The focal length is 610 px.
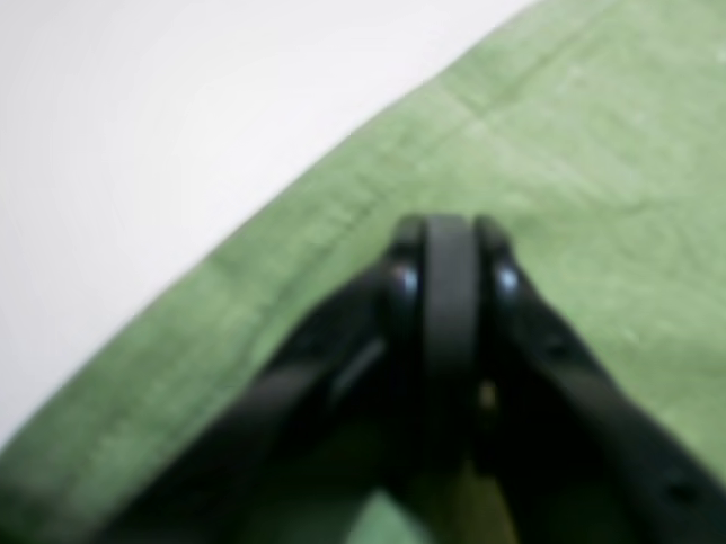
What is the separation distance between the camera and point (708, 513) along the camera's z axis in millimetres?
56

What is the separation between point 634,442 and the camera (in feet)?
0.21

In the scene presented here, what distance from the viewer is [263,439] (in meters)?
0.07

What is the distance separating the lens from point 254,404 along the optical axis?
0.08 meters

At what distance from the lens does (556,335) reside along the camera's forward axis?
0.09 m

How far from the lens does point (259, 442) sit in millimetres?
69

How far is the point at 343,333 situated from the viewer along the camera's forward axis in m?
0.09

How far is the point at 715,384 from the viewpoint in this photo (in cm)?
13.7

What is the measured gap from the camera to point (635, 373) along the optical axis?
137 mm
